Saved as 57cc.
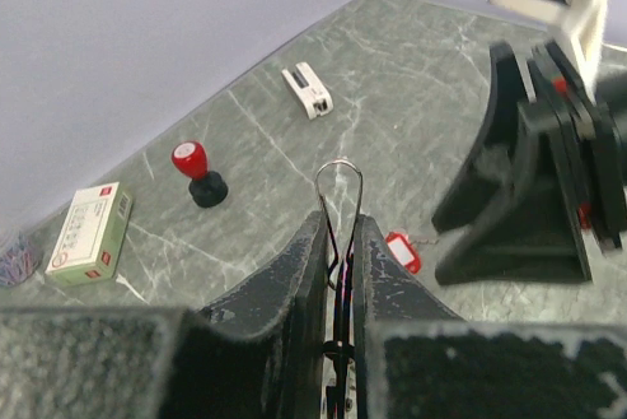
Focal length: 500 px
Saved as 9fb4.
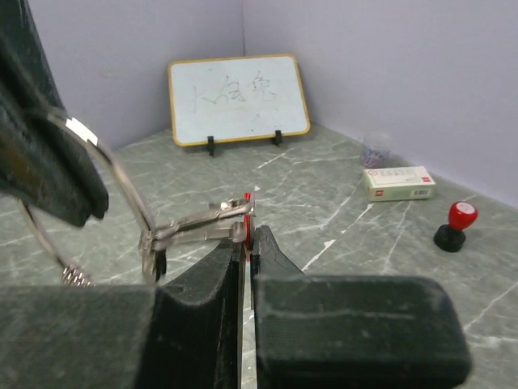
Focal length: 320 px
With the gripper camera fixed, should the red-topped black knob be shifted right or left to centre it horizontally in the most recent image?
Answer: Left
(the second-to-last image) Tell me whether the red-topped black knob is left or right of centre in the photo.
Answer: Left
